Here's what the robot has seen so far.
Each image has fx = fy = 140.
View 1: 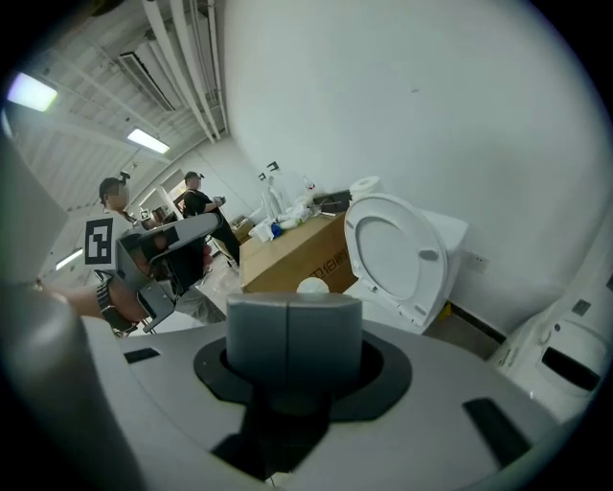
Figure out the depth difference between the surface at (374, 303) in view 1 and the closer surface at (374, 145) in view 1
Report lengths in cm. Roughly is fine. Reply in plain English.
11 cm, approximately.

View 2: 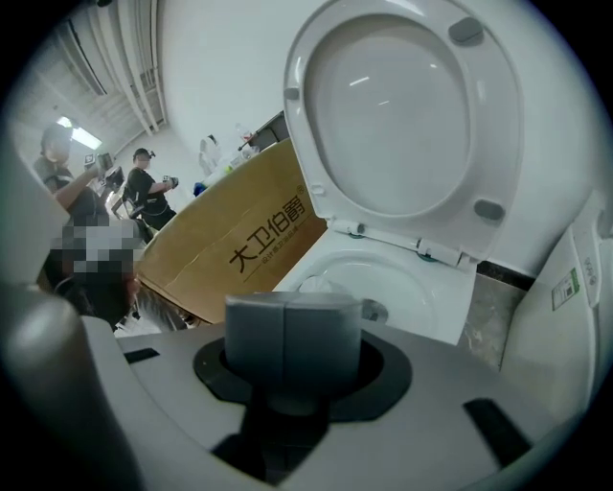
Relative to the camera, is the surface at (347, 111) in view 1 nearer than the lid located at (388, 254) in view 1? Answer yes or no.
No.

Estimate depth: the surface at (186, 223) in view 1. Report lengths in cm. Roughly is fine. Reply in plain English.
Approximately 15 cm.

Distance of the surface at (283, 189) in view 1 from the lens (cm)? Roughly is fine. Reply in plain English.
About 120 cm.

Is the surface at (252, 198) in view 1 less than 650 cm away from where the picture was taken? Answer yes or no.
Yes.

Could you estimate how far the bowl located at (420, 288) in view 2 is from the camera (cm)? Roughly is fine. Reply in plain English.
The depth is 22 cm.

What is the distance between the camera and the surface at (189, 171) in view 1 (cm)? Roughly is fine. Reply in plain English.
Roughly 267 cm from the viewpoint.

